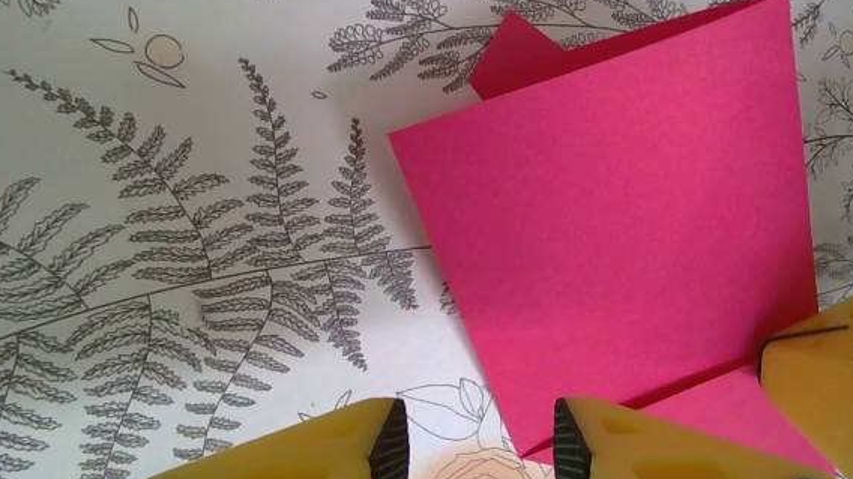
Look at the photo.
gripper line-up move for the pink paper near <613, 207> - 31 millimeters right; 12 millimeters up
measured depth of the pink paper near <613, 207> - 137 millimeters
